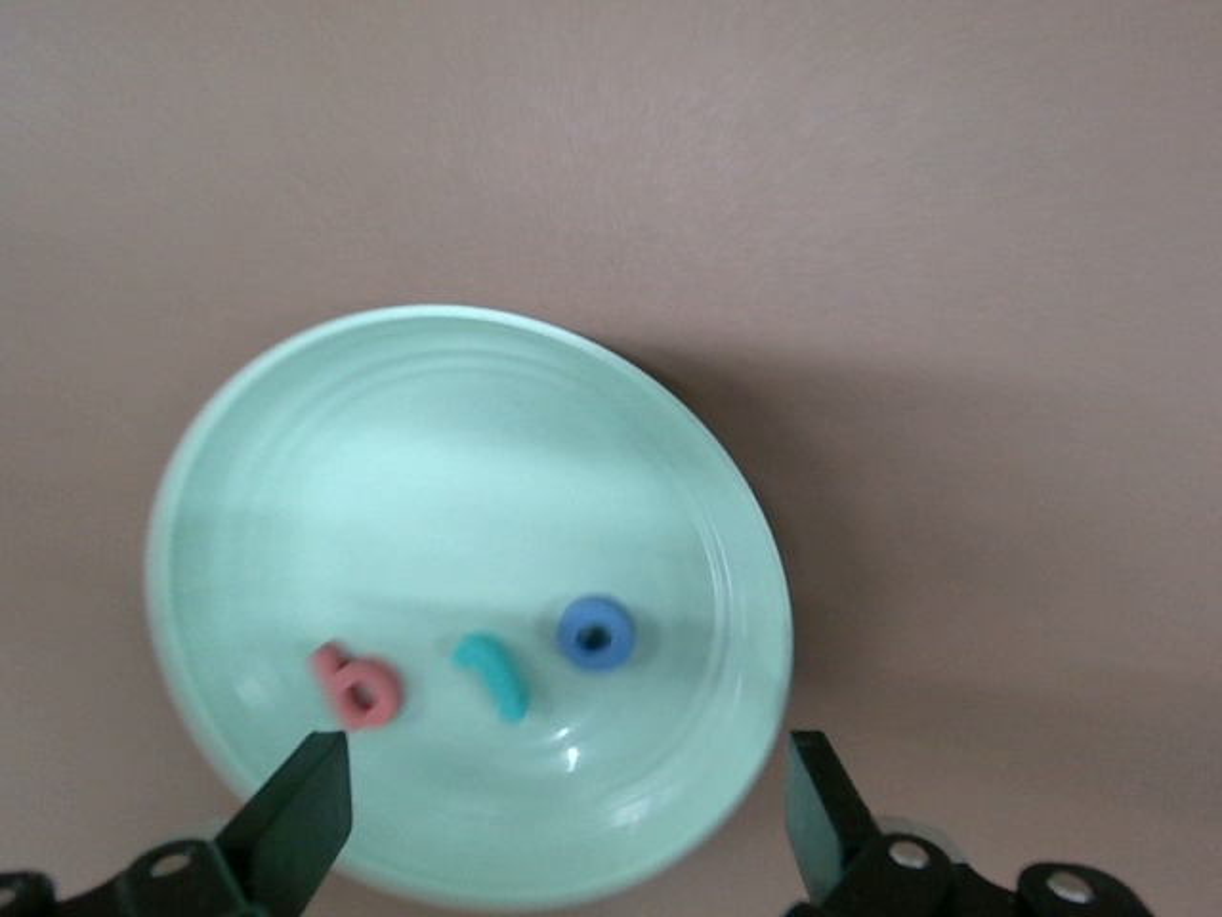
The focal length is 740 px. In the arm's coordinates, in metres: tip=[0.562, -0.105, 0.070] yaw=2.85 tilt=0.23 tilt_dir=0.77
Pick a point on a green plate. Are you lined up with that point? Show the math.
Green plate: at (287, 499)
Spot straight below the gripper: (609, 601)
Error right in the picture ≈ -0.102 m
Error up in the picture ≈ 0.032 m
Picture right, in the arm's axes = (cos(yaw), sin(yaw)) = (cos(2.85), sin(2.85)) = (-0.958, 0.287)
Picture up, in the arm's axes = (-sin(yaw), cos(yaw)) = (-0.287, -0.958)
Move = error right × picture right + error up × picture up = -0.102 × (-0.958, 0.287) + 0.032 × (-0.287, -0.958) = (0.089, -0.060) m
Target = tip + move = (0.562, -0.105) + (0.089, -0.060) = (0.651, -0.165) m
Distance to move = √(0.089² + (-0.060)²) = 0.107 m
Lined up (within 0.02 m)? 0.107 ≥ 0.02, so no
